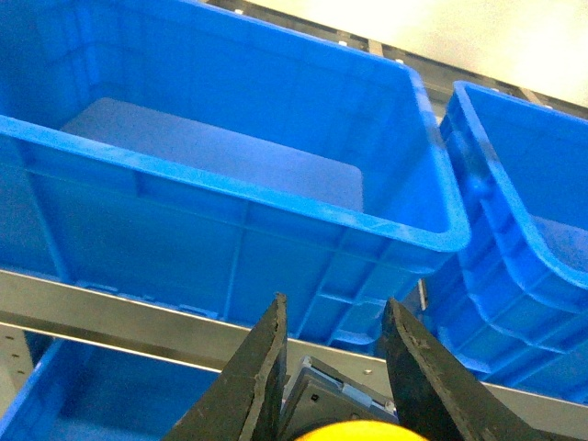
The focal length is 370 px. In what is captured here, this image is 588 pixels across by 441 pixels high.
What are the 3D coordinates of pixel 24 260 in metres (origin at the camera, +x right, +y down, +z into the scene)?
(-0.217, 0.024, 0.289)

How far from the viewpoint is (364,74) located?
1.484 feet

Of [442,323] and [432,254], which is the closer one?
[432,254]

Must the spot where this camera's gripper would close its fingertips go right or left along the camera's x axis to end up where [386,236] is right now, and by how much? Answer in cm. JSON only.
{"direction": "right", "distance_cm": 4.2}

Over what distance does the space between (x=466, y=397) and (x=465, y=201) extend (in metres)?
0.283

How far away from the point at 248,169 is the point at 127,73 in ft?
0.674

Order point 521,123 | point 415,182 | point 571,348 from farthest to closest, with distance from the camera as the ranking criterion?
point 521,123 → point 415,182 → point 571,348

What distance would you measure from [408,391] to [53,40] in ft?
1.675

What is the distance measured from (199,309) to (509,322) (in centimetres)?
24.4

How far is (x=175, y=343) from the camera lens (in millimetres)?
319

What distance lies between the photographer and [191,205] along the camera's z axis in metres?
0.220

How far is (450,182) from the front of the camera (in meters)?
0.306

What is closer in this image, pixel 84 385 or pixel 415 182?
pixel 415 182

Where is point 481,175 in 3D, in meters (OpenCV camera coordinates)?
(0.154, -0.047, 0.312)

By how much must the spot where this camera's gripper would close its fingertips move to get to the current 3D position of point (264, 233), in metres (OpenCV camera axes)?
(-0.032, -0.020, 0.131)

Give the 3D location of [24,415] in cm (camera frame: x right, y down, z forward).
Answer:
(-42.3, 28.5, 56.5)

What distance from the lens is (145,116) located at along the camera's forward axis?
1.658 ft

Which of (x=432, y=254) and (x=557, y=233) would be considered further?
(x=557, y=233)

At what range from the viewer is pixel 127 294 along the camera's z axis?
1.008 ft

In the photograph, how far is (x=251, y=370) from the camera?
72 millimetres

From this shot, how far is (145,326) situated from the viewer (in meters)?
0.309

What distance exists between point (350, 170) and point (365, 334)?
27.9 centimetres

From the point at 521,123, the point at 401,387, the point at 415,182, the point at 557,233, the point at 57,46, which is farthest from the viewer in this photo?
the point at 557,233

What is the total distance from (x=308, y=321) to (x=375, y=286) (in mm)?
70

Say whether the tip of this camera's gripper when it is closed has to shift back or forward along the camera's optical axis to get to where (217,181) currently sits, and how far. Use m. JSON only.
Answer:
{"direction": "forward", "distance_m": 0.109}

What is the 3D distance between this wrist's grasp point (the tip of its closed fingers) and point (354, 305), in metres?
0.183

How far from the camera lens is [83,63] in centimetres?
47.1
